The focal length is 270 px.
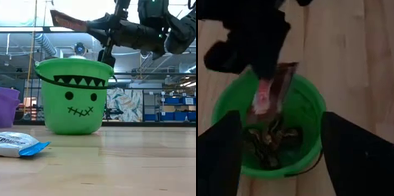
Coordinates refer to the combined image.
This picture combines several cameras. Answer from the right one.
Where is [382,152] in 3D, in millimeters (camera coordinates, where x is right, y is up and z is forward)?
(23, -14, 77)

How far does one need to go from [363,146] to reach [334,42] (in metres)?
0.557

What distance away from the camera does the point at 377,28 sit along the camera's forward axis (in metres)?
0.631

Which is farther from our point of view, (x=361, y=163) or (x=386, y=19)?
(x=386, y=19)

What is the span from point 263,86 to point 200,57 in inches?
14.98

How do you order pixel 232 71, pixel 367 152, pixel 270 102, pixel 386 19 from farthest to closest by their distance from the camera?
1. pixel 386 19
2. pixel 232 71
3. pixel 270 102
4. pixel 367 152

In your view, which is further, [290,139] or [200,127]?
[200,127]

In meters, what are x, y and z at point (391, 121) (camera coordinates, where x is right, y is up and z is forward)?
(0.174, -0.043, 0.528)

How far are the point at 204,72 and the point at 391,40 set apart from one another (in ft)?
1.371

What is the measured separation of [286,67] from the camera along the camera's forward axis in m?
0.312

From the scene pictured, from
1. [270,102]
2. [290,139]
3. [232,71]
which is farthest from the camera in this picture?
[290,139]

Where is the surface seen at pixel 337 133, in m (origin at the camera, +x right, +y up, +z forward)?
(0.013, -0.012, 0.092)

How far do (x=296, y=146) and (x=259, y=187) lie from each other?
0.096 meters

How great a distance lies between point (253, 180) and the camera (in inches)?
18.99

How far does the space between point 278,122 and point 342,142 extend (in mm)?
382

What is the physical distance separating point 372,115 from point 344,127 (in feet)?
1.509

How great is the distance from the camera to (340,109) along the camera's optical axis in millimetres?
541

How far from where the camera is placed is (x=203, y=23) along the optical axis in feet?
2.148

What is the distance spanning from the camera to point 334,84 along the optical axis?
0.567 meters

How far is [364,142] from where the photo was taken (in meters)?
0.083

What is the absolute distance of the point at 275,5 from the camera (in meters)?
0.309

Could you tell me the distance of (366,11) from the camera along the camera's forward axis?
2.148 feet
